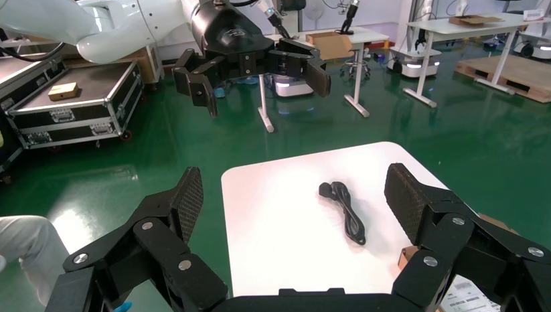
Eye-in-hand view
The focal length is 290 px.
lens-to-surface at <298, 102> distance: 10.8 feet
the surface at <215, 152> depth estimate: 8.2 feet
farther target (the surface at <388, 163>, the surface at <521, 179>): the surface at <521, 179>
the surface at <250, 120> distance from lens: 9.8 feet
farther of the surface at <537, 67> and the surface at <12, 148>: the surface at <537, 67>
